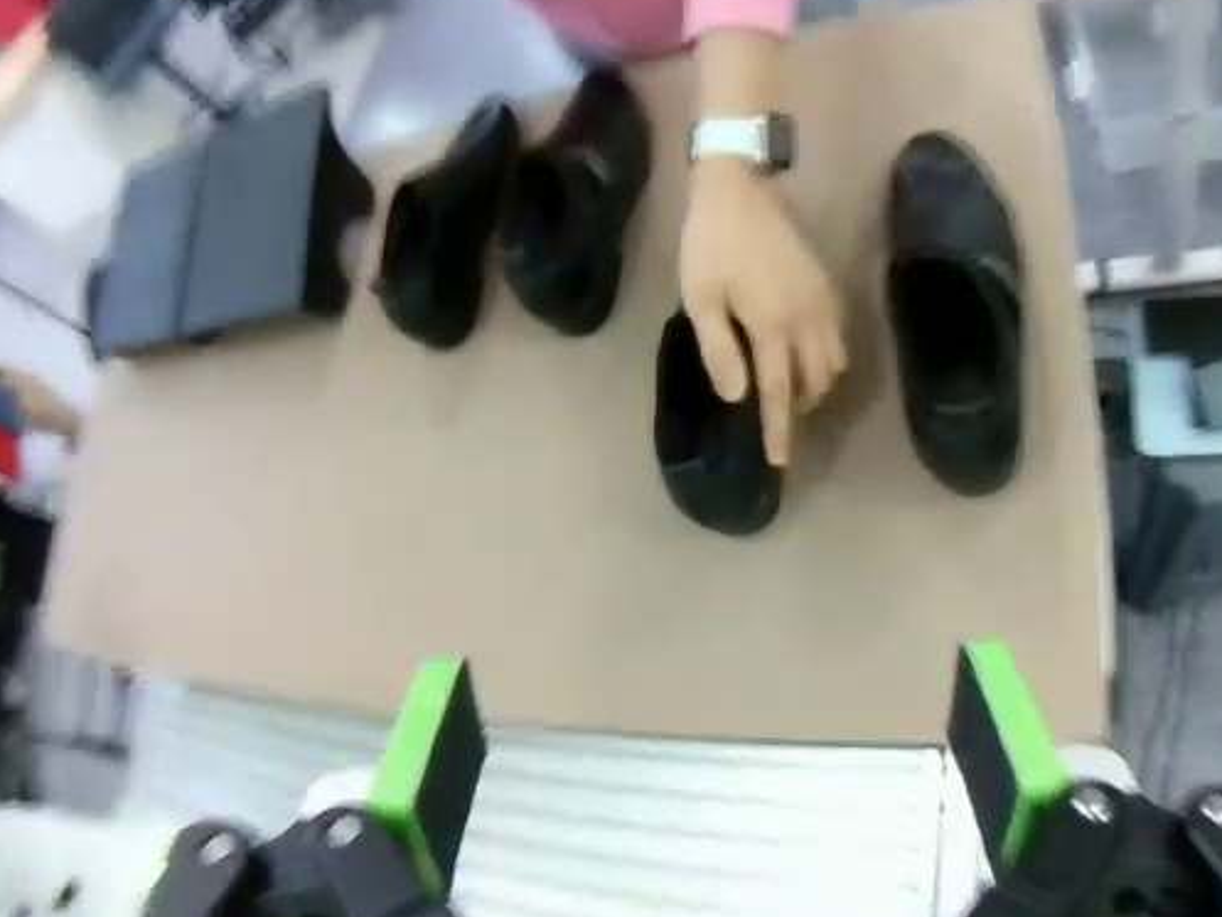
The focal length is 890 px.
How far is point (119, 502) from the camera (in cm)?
92.9
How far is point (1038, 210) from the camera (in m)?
0.598
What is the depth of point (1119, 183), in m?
1.515
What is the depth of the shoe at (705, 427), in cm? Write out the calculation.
Physical span ≈ 14.8 cm
Edge pixels: (667, 319), (743, 535)
Span in the image = √((743 - 667)² + (535 - 319)²) = 229 px
Depth = focal length × physical span / span in the image = 890 × 14.8 / 229 = 57.5 cm
